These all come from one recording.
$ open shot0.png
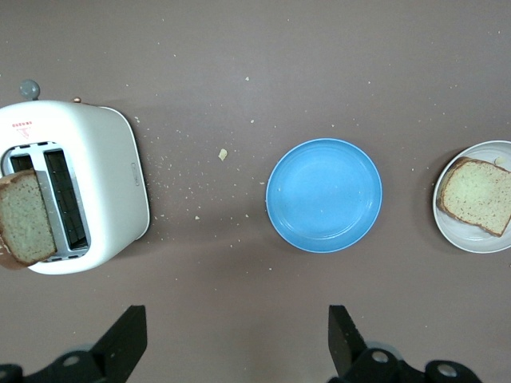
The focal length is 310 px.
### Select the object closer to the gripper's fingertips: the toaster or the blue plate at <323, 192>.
toaster

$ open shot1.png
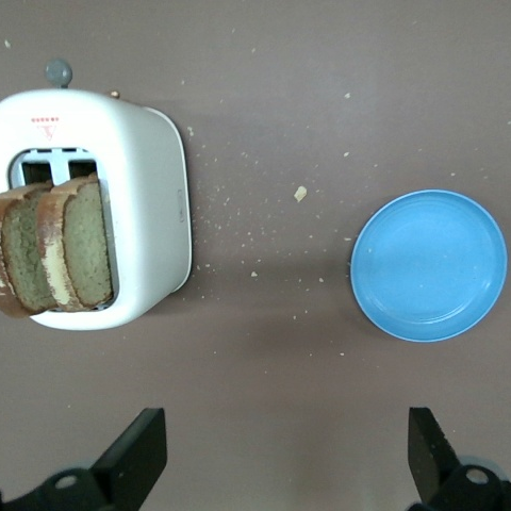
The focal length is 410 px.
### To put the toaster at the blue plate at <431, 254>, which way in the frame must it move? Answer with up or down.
down

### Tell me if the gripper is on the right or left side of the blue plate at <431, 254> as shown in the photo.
left

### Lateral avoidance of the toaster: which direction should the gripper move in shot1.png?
right

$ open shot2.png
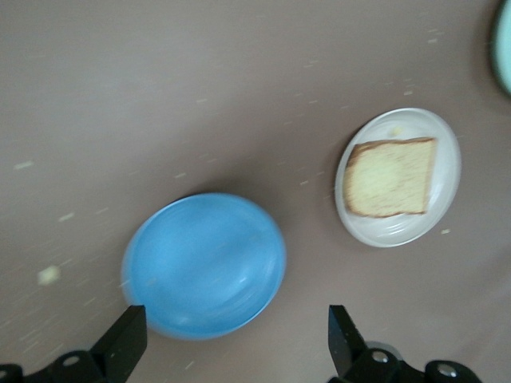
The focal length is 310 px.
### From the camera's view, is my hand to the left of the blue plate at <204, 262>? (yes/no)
no

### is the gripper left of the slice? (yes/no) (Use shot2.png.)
yes

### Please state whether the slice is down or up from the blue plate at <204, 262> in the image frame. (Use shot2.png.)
up

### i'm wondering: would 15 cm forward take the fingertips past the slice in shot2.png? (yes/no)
no

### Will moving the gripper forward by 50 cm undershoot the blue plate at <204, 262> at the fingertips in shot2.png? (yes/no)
no

